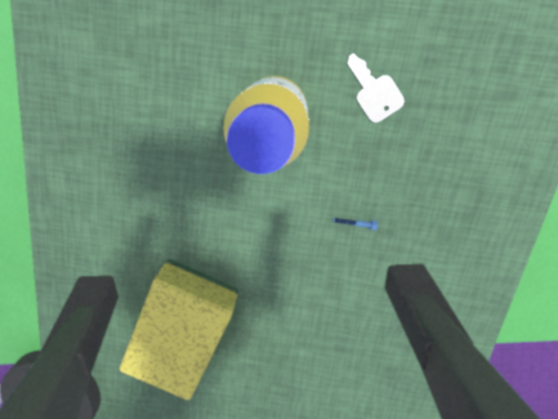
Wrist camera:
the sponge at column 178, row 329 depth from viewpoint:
12 inches
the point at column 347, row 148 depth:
11 inches
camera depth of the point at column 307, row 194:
12 inches
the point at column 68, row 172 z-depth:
12 inches
